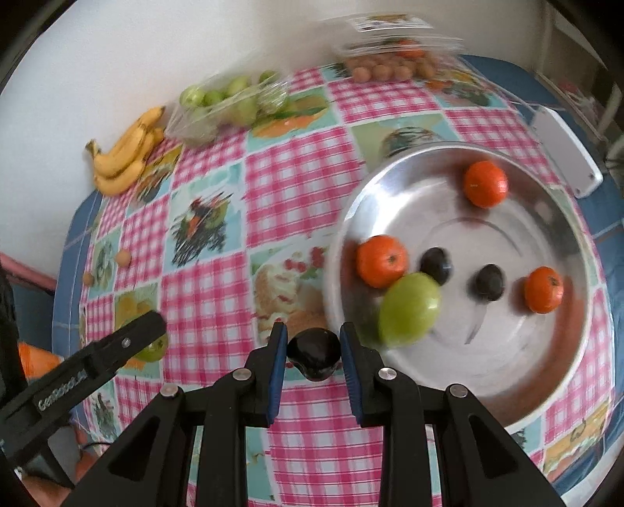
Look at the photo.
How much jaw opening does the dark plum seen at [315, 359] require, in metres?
0.027 metres
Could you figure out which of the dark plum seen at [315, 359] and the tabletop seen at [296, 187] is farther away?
The tabletop
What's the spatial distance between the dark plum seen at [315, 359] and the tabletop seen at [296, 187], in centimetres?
16.9 centimetres
